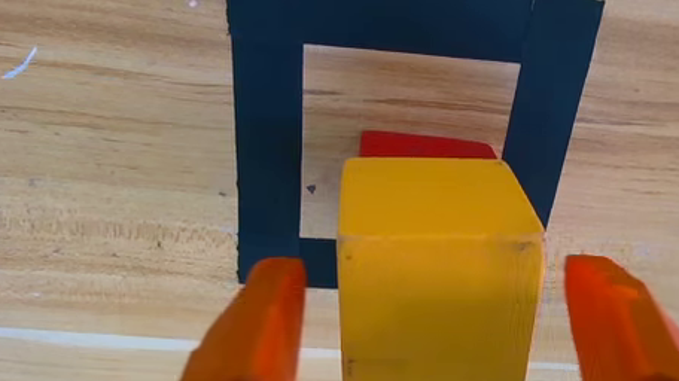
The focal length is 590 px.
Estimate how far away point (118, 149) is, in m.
0.176
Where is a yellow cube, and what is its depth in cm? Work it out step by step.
Location: (441, 279)
Endpoints: (337, 267), (542, 267)
Size in the image = 542 - 337 = 205 px
True size ~ 3.9 cm
Depth = focal length * true size / size in the image = 590 * 3.9 / 205 = 11.2 cm
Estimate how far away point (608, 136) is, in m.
0.180
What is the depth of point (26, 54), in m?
0.162
